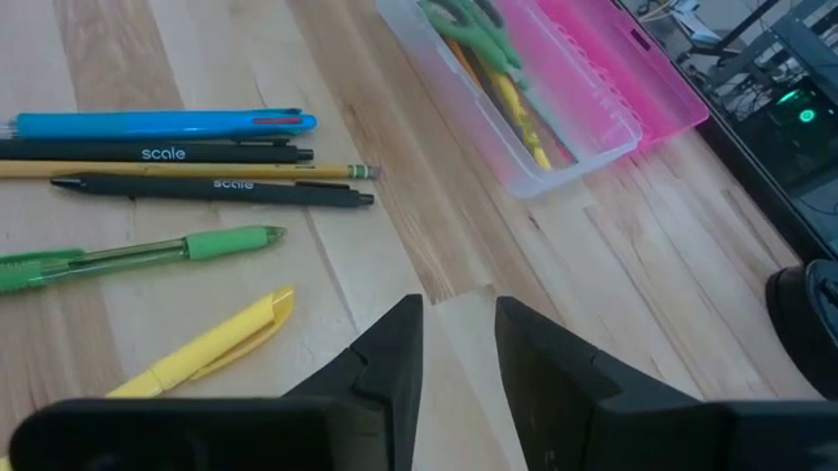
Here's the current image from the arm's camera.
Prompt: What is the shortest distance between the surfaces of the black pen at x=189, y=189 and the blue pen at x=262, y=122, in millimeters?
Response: 18 millimeters

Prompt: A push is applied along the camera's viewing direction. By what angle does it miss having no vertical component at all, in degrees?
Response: 52°

